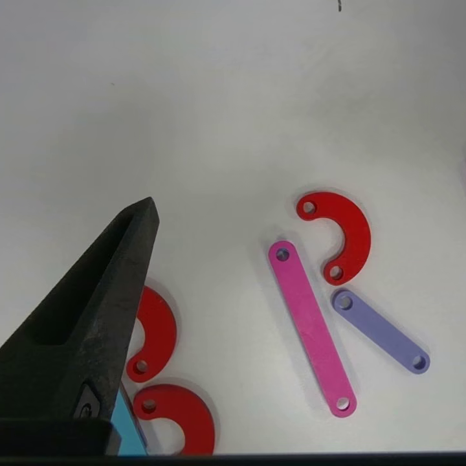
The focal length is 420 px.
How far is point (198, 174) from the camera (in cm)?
29.8
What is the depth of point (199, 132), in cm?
30.0
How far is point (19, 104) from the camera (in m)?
0.287
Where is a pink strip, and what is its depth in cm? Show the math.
Location: (284, 259)
Edge pixels: (277, 242), (347, 415)
Apparent span = √((347 - 277)² + (415 - 242)²) = 187 px
True span ≈ 13.2 cm
Depth = focal length × true span / apparent span = 420 × 13.2 / 187 = 29.6 cm
